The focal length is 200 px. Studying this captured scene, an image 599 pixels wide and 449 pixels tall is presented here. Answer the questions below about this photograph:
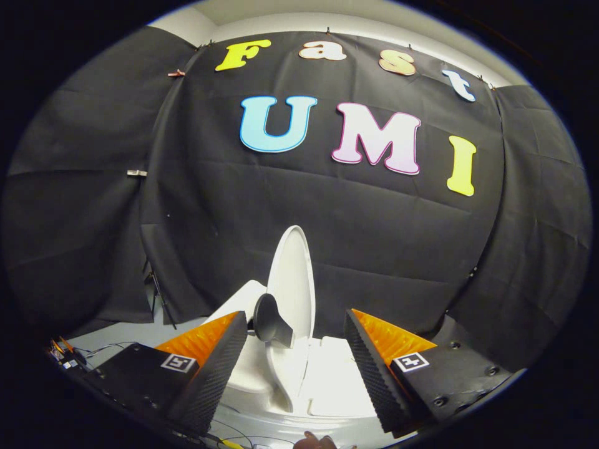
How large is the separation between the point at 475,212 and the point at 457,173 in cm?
22.2

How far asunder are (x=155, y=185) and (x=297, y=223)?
0.728 metres

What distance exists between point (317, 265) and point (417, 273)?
43.1 cm

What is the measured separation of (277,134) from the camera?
2.374ft

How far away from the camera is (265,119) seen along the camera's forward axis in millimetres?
719

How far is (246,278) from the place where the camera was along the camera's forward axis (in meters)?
0.836

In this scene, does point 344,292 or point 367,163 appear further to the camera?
point 344,292

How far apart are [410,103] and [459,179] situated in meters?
0.432

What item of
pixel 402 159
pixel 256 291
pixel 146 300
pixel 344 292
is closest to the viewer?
pixel 256 291

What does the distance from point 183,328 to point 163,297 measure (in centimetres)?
31.8

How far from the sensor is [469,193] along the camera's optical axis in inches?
25.81

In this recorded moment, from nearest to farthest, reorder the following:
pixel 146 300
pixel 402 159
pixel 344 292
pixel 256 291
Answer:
pixel 256 291 < pixel 402 159 < pixel 344 292 < pixel 146 300

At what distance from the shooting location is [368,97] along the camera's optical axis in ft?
2.174

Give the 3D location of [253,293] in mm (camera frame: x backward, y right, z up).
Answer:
(-454, -110, -188)

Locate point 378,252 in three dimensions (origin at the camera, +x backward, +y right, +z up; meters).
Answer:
(-0.735, 0.302, -0.122)

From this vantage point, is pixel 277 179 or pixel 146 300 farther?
pixel 146 300

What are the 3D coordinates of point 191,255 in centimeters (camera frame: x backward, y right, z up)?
(-87.8, -51.8, -16.5)

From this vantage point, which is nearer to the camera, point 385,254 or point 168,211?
point 385,254

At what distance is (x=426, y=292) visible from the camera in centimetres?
75.4

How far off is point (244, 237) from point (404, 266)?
2.179 ft

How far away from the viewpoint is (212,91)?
0.723 metres

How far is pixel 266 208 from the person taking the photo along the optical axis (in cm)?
76.9

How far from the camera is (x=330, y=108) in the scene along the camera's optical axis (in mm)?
687
